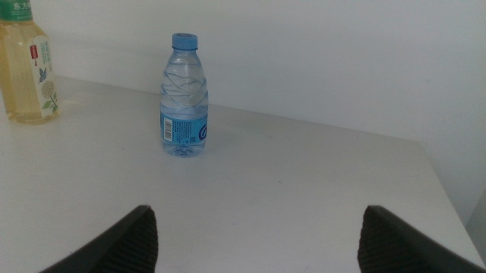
Query: Which way should the end effector shift to line up with the bottle at x=183, y=90, left or right?
Result: Left, I think.
Query: The bottle at x=183, y=90: still ahead of the fingertips after they advance 200 millimeters in the direction they face? Reply YES or NO.
Result: YES
